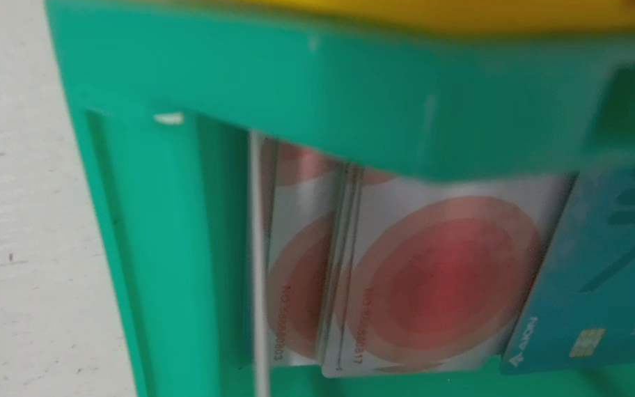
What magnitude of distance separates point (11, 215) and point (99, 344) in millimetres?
50

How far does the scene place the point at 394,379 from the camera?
15.2cm

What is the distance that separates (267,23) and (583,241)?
0.389 feet

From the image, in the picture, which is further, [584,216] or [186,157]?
[584,216]

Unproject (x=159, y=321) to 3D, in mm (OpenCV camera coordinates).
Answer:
(-32, 23, 88)

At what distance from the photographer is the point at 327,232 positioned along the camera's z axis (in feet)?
0.401

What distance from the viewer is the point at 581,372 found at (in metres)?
0.169

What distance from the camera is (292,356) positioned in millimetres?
141

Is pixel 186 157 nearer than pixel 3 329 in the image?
Yes

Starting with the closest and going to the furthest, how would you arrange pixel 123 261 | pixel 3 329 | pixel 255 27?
pixel 255 27, pixel 123 261, pixel 3 329

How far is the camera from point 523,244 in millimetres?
137

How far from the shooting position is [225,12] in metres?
0.055

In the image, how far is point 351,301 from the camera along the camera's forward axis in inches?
5.15

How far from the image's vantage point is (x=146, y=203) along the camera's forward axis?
0.075 metres

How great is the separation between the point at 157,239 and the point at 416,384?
10.7cm

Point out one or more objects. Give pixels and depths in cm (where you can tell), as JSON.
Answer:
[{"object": "pale card", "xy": [298, 297]}, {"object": "teal card", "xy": [624, 280], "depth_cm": 15.1}]

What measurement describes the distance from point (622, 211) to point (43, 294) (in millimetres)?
163

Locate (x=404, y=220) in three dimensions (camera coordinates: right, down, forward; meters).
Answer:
(0.020, 0.006, 0.122)
